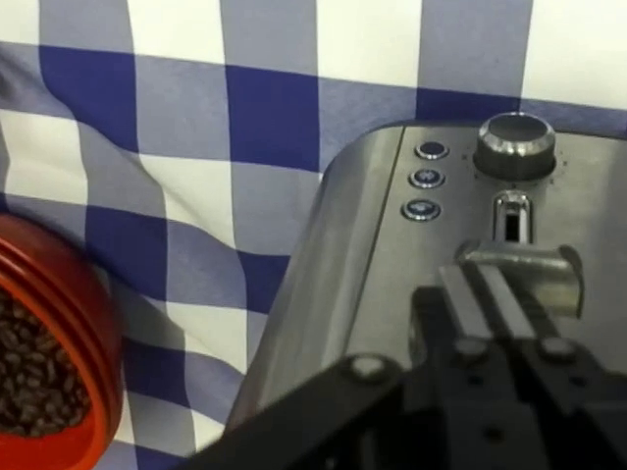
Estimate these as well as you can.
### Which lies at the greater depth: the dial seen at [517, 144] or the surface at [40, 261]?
surface at [40, 261]

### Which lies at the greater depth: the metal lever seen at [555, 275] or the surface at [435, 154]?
surface at [435, 154]

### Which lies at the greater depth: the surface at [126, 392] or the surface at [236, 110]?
surface at [126, 392]

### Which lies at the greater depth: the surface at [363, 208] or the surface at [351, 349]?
surface at [363, 208]

